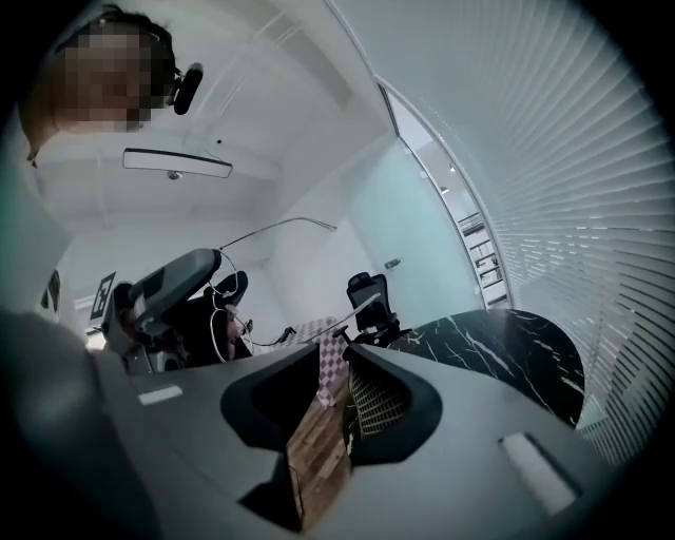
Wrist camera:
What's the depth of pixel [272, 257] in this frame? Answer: Around 3.21m
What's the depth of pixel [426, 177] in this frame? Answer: Around 1.59m
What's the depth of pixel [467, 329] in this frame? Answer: Around 0.55m
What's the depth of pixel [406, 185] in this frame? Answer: Around 1.73m
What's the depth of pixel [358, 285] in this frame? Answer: Around 1.91m
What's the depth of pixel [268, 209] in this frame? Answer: Around 3.10m
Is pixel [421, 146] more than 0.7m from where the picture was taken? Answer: Yes
